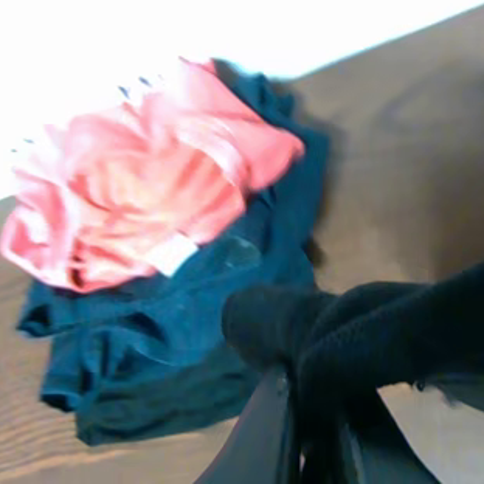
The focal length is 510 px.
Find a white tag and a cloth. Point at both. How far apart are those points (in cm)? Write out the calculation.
White tag: at (169, 253), depth ≈ 39.5 cm
Cloth: at (138, 179), depth ≈ 41.3 cm
Gap in the image plane ≈ 6.7 cm
Depth gap = 41.3 - 39.5 = 1.8 cm
Straight-line distance = √(gap in the image plane² + depth gap²) = √(6.7² + 1.8²) = 6.9 cm
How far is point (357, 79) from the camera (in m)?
0.54
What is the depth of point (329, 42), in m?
0.54
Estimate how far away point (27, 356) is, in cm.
55.5
